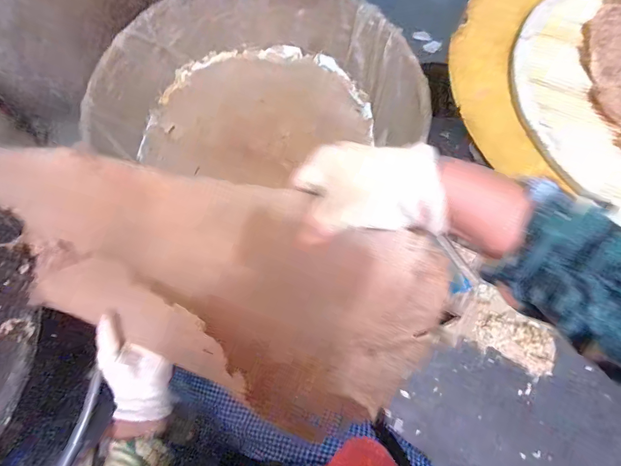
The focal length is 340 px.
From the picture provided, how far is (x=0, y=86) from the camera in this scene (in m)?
1.043

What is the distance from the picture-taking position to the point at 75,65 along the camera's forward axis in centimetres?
119.3

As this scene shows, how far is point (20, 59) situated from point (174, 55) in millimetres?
538

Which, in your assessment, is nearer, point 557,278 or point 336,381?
point 557,278

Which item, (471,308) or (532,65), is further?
(471,308)

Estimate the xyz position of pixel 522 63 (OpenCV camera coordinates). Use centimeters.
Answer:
(39.4, -31.3, 68.0)

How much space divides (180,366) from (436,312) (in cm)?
34.5

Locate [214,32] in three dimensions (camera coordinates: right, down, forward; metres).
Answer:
(-0.270, -0.554, 0.973)

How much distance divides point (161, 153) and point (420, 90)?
636 mm

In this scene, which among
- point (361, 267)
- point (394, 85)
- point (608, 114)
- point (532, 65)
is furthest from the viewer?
point (394, 85)

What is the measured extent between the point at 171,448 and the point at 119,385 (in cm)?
10.5

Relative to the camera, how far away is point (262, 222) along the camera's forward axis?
0.320 meters

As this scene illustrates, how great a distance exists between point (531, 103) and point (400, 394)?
2.492 feet

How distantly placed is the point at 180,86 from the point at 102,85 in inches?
8.49

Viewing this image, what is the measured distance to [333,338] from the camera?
13.23 inches

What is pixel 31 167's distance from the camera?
45.2cm

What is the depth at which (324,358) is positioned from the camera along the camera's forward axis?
0.347 metres

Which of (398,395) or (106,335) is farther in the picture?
(398,395)

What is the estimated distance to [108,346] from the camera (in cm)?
42.1

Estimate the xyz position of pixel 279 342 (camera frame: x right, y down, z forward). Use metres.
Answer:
(-0.034, 0.117, 0.362)

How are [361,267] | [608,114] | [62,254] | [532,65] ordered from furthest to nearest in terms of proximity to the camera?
[532,65] > [608,114] > [62,254] > [361,267]

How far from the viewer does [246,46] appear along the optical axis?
102.2cm

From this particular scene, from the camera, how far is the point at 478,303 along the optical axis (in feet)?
3.360
